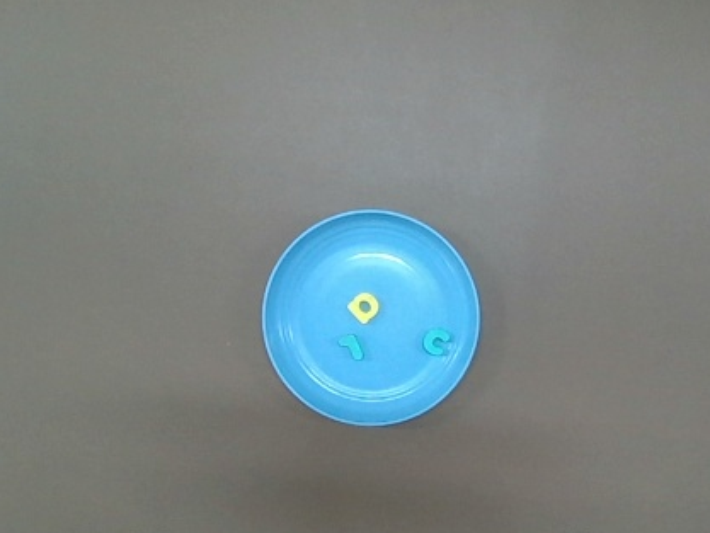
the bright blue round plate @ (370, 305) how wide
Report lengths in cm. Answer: From the image, the width of the bright blue round plate @ (370, 305) is estimated at 20 centimeters.
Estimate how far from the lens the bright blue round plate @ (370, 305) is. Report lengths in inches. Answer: From the viewpoint of this photo, the bright blue round plate @ (370, 305) is 24 inches away.
